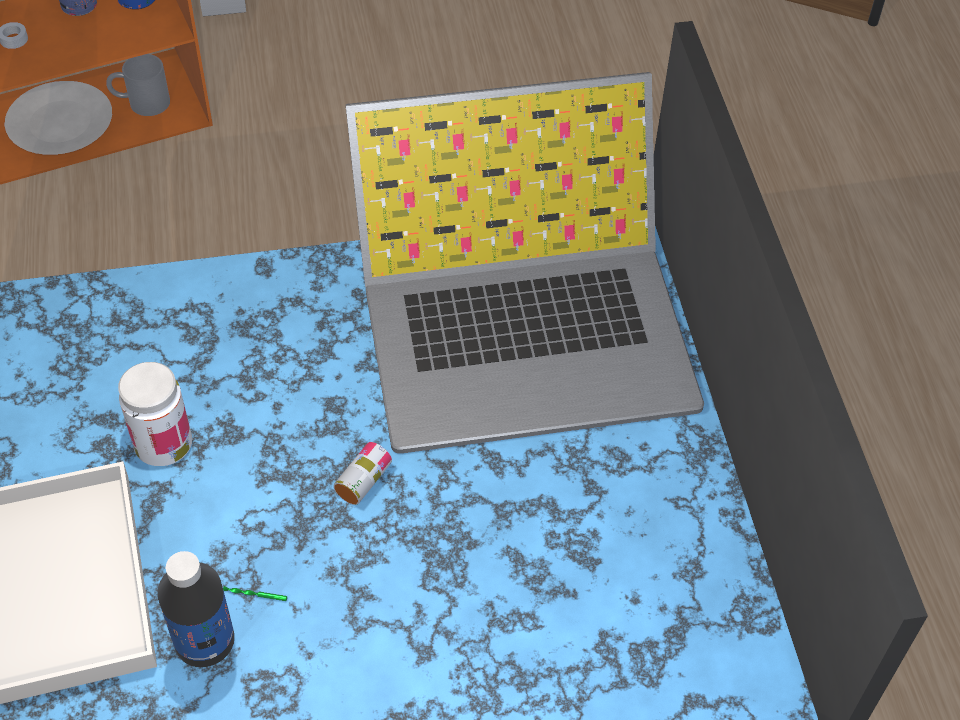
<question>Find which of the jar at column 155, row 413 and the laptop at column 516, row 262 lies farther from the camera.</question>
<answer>laptop</answer>
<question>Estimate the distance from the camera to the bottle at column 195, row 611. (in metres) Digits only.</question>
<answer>1.33</answer>
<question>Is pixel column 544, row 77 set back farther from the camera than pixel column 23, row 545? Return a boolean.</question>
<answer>true</answer>
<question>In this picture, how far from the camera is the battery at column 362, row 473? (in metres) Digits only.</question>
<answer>1.51</answer>
